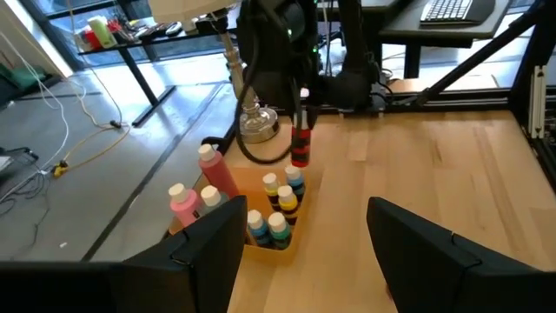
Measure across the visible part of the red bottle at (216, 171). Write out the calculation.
Actual size: about 4.7 cm
Edges: (206, 177), (227, 166)
Size in pixels = sqrt((227 - 206)^2 + (177 - 166)^2) = 24 px
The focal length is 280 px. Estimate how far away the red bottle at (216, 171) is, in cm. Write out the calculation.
Depth = focal length * actual size / size in pixels = 280 * 4.7 / 24 = 54.8 cm
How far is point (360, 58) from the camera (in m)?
0.64
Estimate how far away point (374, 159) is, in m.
0.66
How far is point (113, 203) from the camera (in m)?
2.05
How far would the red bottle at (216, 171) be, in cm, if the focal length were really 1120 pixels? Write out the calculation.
Depth = focal length * actual size / size in pixels = 1120 * 4.7 / 24 = 219.3 cm
